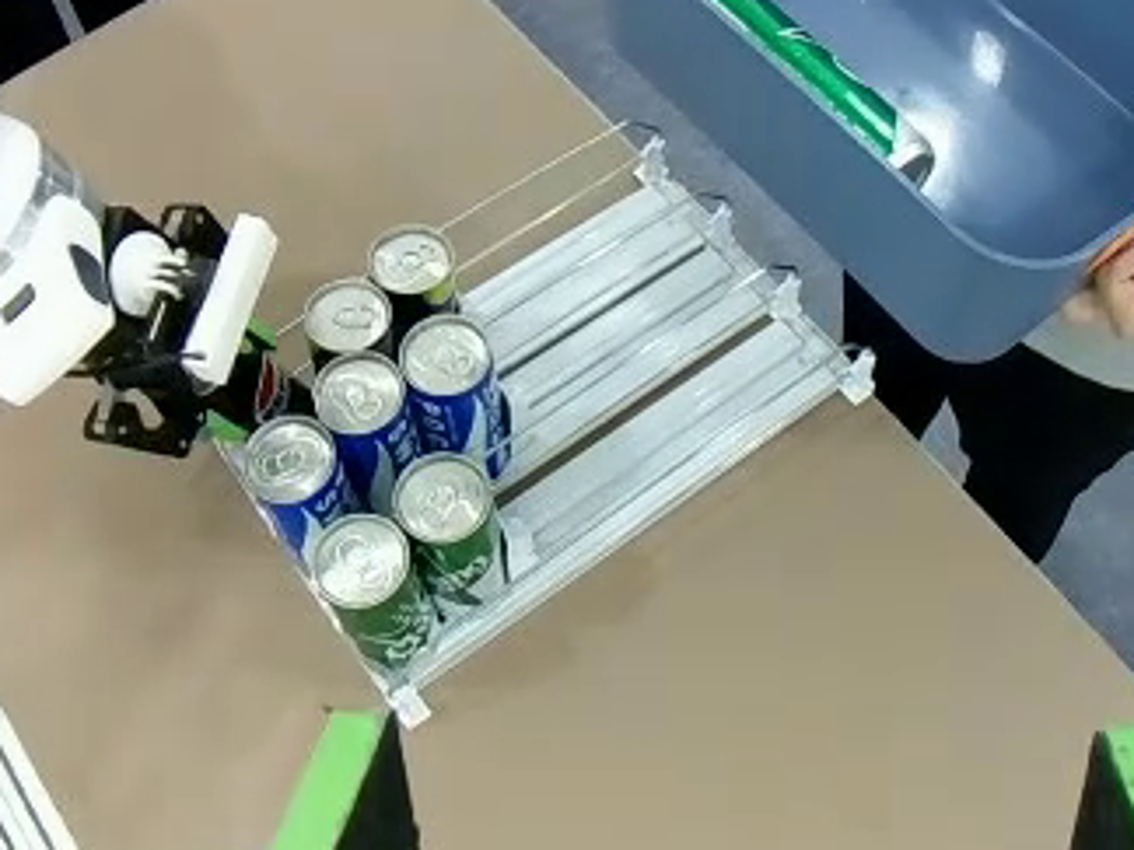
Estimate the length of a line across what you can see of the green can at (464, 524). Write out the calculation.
Real span ≈ 4.6 cm
Edges: (414, 548), (493, 511)
Span in pixels = √((493 − 414)² + (548 − 511)²) = 87 px
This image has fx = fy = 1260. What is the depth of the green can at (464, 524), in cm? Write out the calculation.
Depth = focal length × real span ÷ span in pixels = 1260 × 4.6 ÷ 87 = 66.6 cm
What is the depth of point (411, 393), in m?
0.69
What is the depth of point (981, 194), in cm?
64.5
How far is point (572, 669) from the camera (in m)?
0.75
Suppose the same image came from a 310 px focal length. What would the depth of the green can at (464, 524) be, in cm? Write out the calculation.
Depth = focal length × real span ÷ span in pixels = 310 × 4.6 ÷ 87 = 16.4 cm
